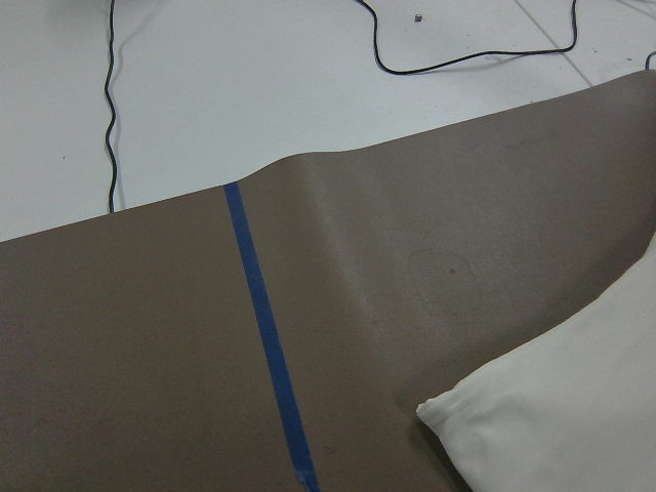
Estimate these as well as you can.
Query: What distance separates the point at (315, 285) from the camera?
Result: 30.1 centimetres
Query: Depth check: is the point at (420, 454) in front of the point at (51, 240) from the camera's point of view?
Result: Yes
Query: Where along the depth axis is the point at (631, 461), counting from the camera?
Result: 24.1 centimetres
